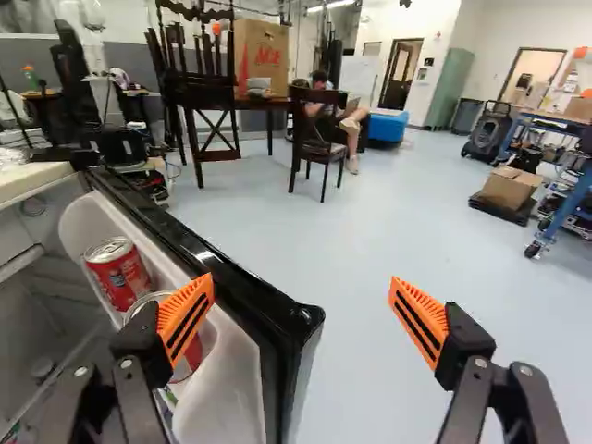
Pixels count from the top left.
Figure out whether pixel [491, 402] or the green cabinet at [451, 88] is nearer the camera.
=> pixel [491, 402]
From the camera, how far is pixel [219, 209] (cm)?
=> 182.5
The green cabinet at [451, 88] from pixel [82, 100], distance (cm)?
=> 778.6
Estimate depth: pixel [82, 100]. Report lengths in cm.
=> 183.8
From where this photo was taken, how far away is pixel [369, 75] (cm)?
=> 609.2
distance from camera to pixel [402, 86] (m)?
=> 6.405
